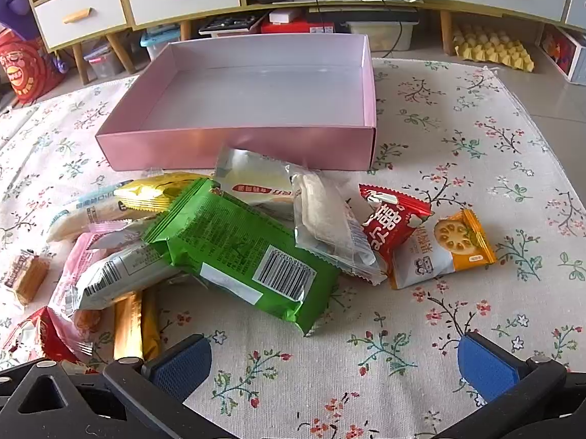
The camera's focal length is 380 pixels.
Ignore everything else; how wide is the green packet (centimetres)? Spell it out.
Five centimetres.
closer one? the shallow pink box / the green packet
The green packet.
Longest visible extent of the green packet (centimetres)? Spell it out.
Eleven centimetres.
